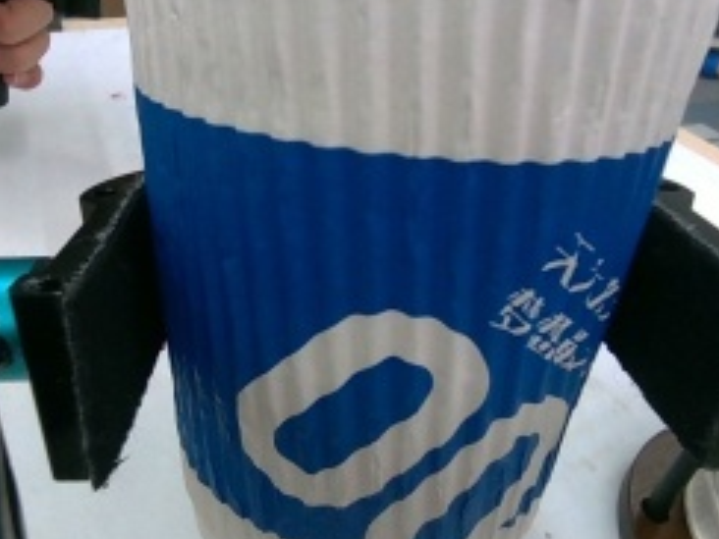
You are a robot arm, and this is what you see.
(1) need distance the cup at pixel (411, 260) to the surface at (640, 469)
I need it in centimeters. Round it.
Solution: 20
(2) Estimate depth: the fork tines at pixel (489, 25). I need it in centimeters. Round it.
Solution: No fork tines visible
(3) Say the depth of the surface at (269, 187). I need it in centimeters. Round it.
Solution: 7
